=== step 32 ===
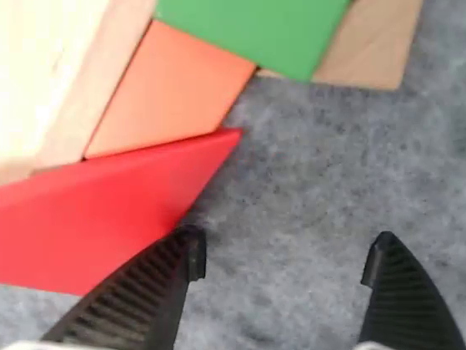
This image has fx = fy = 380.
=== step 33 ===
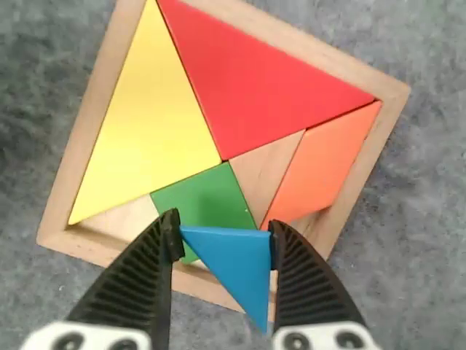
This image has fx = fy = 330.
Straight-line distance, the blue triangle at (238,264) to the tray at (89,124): 8.0 cm.
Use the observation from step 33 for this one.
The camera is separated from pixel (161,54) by 13.0 cm.
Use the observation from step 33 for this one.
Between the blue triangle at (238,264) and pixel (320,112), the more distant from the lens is pixel (320,112).
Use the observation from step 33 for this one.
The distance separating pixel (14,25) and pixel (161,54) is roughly 6.1 cm.
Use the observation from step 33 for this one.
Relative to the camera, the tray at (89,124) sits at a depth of 13.3 cm.
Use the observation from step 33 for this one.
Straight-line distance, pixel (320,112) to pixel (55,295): 14.5 cm.
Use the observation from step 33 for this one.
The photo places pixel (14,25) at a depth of 13.2 cm.
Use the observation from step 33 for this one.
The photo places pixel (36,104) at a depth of 13.7 cm.
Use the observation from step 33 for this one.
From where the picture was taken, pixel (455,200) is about 16.1 cm away.
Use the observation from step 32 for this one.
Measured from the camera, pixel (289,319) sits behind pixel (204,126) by 3.7 cm.
